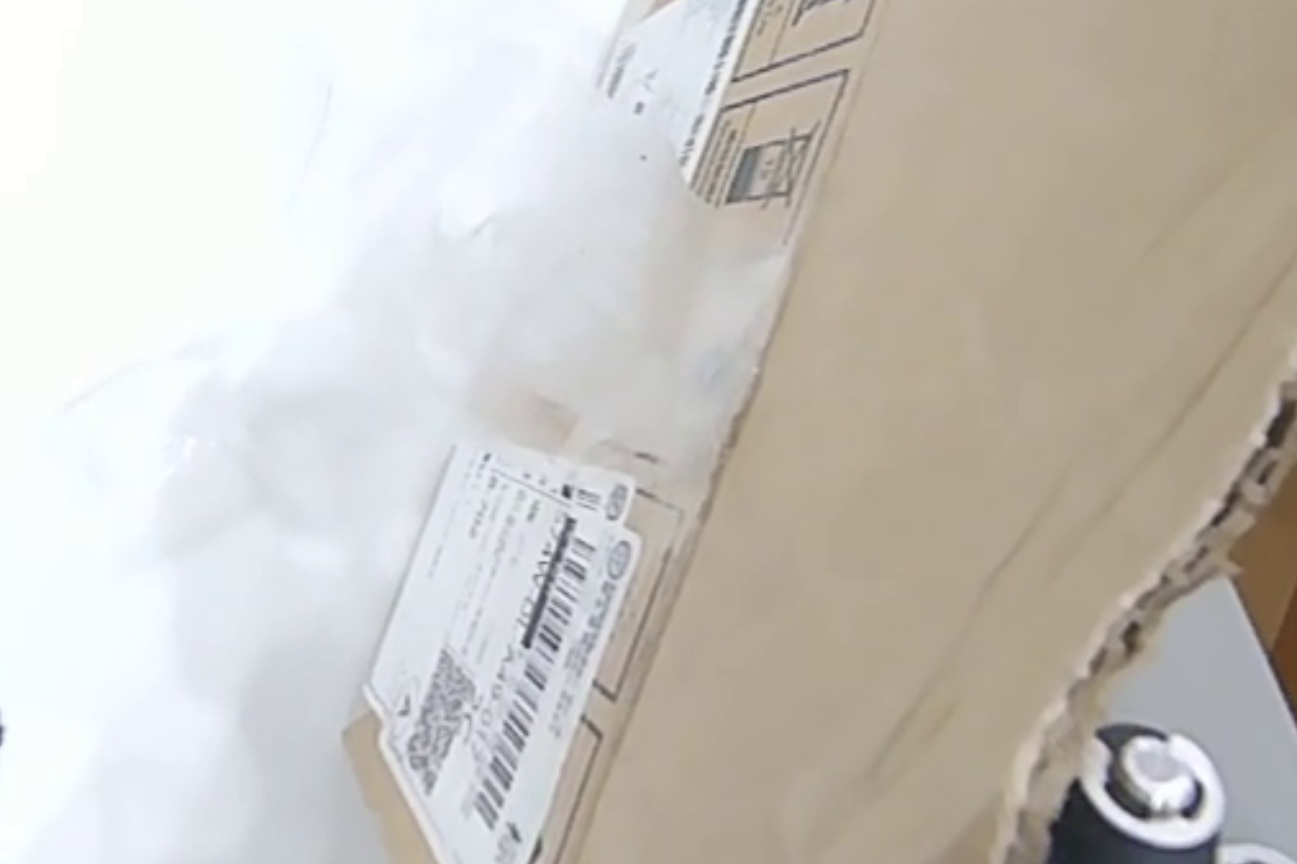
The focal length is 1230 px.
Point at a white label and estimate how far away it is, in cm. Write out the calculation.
Position in the image: (529, 549)
Edges: (426, 832), (562, 462)
Apparent span = sqrt((562 - 426)^2 + (832 - 462)^2) = 394 px
Actual span ≈ 8.2 cm
Depth = focal length * actual span / apparent span = 1230 * 8.2 / 394 = 25.6 cm
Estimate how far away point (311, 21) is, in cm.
32.5
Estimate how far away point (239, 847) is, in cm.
33.2
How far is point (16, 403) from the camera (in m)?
0.313
